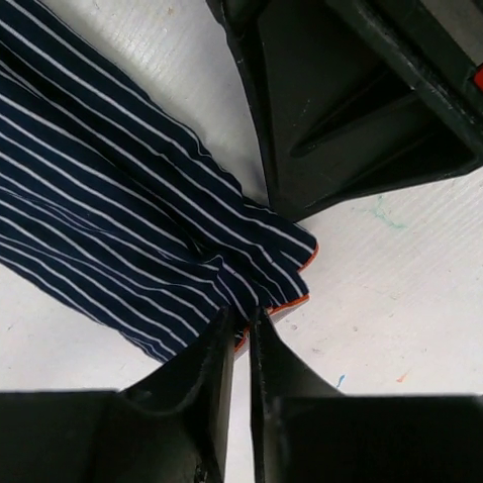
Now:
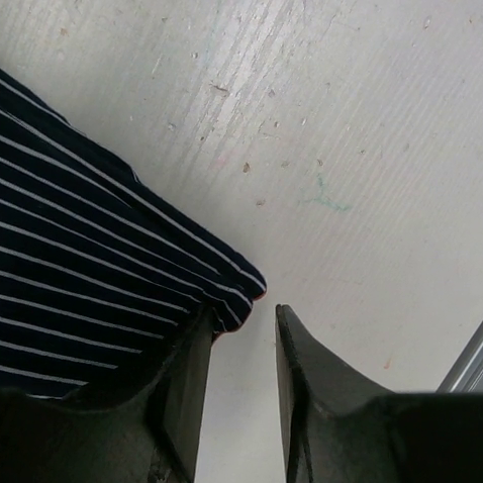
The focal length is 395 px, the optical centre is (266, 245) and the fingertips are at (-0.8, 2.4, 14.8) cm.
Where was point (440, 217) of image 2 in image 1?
out of view
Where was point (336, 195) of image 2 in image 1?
[393, 211]
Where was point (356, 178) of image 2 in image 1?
[419, 200]
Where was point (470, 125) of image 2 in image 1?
out of view
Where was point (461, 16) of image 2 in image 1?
out of view
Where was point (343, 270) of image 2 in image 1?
[380, 282]
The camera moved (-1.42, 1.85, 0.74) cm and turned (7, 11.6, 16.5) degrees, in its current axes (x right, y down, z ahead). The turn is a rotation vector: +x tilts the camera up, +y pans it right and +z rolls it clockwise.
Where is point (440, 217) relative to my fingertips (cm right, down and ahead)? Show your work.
Same point in image 1: out of view, so can't triangulate
Depth by eye ≈ 20.1 cm
Right of the camera = (x - centre x) × depth / focal length = (440 - 266) × 20.1 / 395 = 8.9 cm
Down from the camera = (y - centre y) × depth / focal length = (217 - 245) × 20.1 / 395 = -1.4 cm
From the fingertips = (right, down, depth) - fingertips = (8.9, -1.4, 20.1) - (-0.8, 2.4, 14.8) = (9.7, -3.8, 5.3) cm
Between the fingers? no
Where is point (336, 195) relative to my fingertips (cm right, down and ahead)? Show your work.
Same point in image 1: (393, 211)
Lens distortion: small
With the camera's turn undone = (393, 211) rotated by (-7, -11.6, -16.5) degrees = (302, 237)
Parallax in y = 237 - 195 = 42 px
Pixels from centre = 237 - 245 = -8 px
Depth = (focal length × move down - pixels from centre × move ahead) / parallax = (395 × 1.85 - (-8) × 0.74) / 42 = (730.75 - (-5.92)) / 42 = 736.67 / 42 = 17.5 cm
Right of the camera = (x - centre x) × depth / focal length = (336 - 266) × 17.5 / 395 = 3.1 cm
Down from the camera = (y - centre y) × depth / focal length = (195 - 245) × 17.5 / 395 = -2.2 cm
From the fingertips = (right, down, depth) - fingertips = (3.1, -2.2, 17.5) - (-0.8, 2.4, 14.8) = (3.9, -4.6, 2.7) cm
Between the fingers? no
